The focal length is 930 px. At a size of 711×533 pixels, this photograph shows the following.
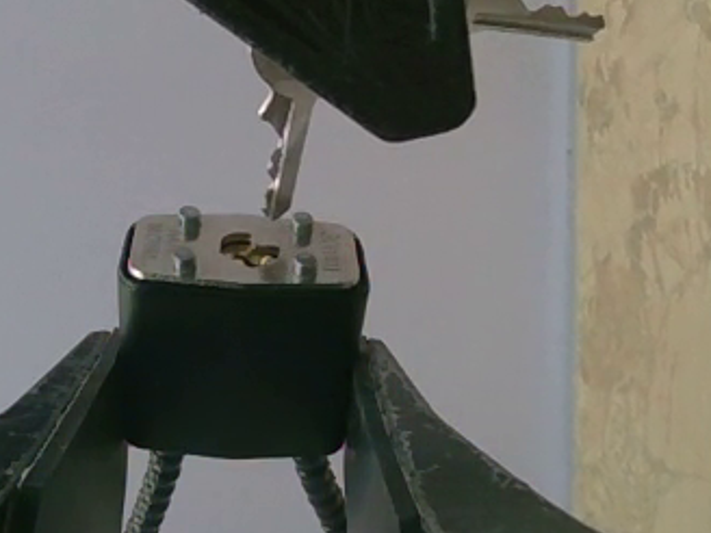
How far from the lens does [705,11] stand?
2.164 ft

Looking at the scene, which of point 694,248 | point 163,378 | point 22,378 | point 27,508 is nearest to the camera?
point 27,508

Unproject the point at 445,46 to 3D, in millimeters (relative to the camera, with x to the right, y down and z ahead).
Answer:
(11, -26, 110)

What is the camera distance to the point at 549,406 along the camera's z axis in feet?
2.791

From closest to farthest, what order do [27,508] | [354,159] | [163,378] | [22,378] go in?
[27,508] → [163,378] → [22,378] → [354,159]

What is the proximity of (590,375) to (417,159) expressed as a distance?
0.758ft

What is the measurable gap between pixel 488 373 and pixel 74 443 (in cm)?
75.6

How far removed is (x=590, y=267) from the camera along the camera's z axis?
2.602 ft

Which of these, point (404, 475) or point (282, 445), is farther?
point (282, 445)

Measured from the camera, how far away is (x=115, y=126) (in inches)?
27.70

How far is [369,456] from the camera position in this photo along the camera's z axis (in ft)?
0.333

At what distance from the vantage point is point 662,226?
709mm

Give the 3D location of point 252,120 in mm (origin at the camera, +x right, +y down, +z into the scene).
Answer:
(-83, -118, 742)

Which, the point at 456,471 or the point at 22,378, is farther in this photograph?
the point at 22,378

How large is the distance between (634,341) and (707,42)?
0.232 m

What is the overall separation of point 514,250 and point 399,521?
0.768 m

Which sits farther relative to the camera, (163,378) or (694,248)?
(694,248)

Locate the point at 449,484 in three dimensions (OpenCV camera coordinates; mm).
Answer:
(9, 20, 89)

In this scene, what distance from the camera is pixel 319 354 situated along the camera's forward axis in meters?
0.125

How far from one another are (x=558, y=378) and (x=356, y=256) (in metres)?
0.746

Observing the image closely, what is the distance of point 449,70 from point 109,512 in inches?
2.72

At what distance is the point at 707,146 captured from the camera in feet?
2.167

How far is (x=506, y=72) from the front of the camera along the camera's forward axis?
0.821 meters
